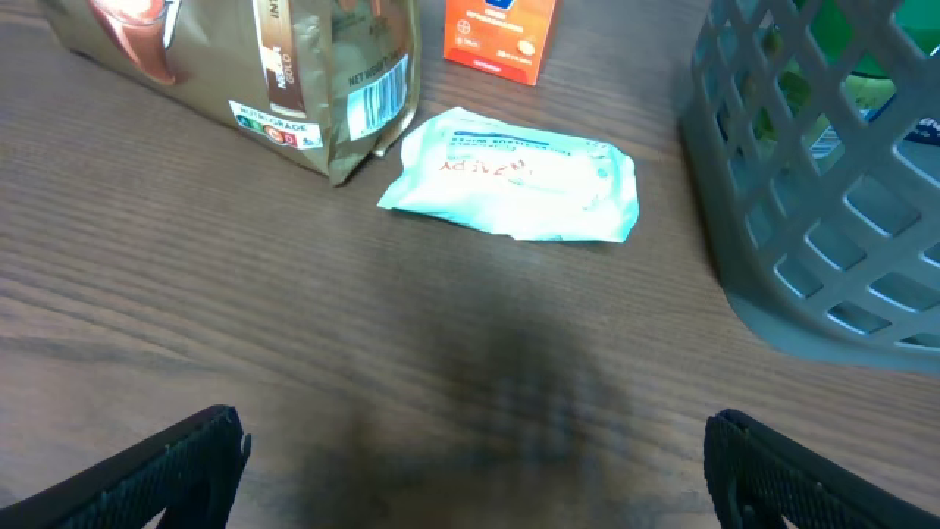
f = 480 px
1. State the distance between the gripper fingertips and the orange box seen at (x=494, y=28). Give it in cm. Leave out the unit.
27.7
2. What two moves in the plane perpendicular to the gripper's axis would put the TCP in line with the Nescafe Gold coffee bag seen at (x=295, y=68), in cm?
7.4 left, then 5.9 up
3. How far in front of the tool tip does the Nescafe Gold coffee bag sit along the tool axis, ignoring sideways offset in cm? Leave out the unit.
14.4
